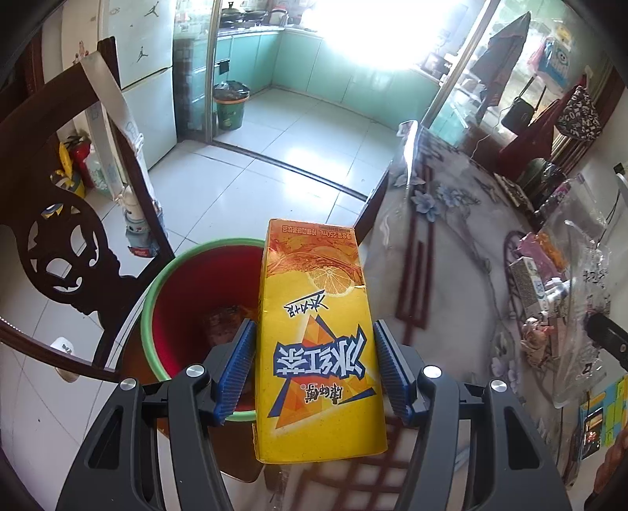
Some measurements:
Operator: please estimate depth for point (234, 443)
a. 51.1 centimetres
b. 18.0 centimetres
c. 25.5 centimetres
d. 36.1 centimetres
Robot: d
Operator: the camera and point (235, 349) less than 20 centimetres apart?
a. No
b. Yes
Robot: b
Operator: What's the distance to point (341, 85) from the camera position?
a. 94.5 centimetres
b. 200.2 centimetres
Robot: b
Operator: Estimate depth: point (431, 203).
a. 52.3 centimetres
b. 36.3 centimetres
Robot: b
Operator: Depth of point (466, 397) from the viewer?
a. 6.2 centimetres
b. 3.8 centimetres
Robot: a
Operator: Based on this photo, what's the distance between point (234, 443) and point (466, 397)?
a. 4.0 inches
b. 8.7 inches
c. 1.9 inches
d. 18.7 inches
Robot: d
